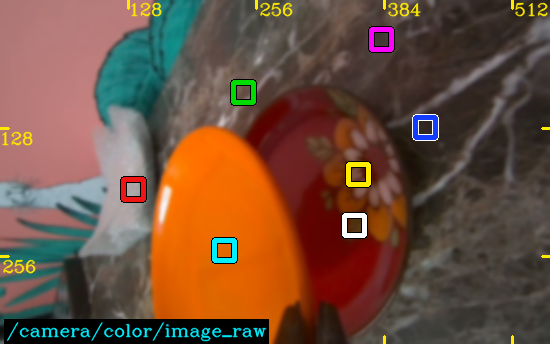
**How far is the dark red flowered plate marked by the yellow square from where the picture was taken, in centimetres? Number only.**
16.6

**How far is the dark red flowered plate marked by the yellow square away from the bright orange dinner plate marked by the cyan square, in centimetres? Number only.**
9.0

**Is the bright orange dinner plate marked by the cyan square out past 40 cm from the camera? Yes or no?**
no

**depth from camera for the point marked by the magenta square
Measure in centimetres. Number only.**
16.6

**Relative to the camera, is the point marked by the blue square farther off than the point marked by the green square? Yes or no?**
no

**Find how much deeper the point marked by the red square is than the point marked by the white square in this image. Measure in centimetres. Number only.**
21.2

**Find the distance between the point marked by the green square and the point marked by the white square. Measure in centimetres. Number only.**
16.6

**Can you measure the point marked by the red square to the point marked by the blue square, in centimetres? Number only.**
35.6

